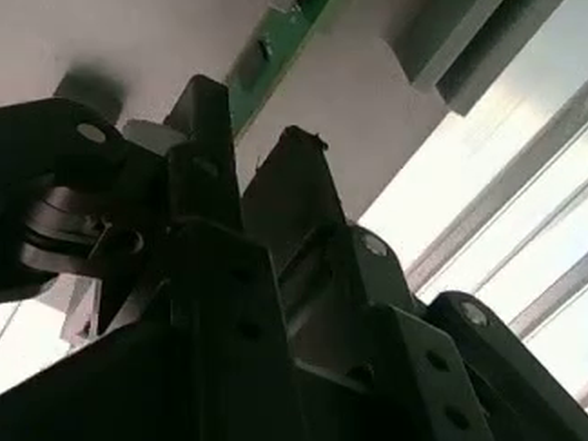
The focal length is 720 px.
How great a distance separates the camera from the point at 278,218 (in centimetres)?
14.2

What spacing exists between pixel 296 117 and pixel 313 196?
0.173 ft

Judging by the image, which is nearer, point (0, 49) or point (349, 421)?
point (349, 421)

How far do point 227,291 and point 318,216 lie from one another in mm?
48

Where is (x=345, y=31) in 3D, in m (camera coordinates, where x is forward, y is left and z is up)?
(0.174, -0.012, 0.046)

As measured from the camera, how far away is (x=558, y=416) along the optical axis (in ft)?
0.364

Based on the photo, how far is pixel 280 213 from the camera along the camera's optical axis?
0.143 meters

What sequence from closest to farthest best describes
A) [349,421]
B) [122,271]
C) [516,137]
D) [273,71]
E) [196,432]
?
[196,432], [349,421], [122,271], [273,71], [516,137]

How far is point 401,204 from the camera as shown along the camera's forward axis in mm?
212

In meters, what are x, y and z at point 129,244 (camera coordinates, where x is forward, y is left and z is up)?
(0.114, 0.026, -0.004)

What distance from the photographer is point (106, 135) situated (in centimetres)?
11.3

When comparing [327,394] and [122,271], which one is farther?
[122,271]

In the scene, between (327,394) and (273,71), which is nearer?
(327,394)

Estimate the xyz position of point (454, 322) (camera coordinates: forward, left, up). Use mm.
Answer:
(125, -26, -17)

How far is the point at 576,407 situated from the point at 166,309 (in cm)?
6.5

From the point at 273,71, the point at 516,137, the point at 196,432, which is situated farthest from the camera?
the point at 516,137

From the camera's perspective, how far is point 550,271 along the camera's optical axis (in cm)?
22.9

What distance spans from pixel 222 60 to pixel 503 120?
0.077m

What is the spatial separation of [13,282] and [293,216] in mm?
56

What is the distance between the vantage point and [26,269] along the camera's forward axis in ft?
0.341

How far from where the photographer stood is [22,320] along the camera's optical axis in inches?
9.18

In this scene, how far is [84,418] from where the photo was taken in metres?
0.071

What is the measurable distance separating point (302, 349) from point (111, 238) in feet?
0.123
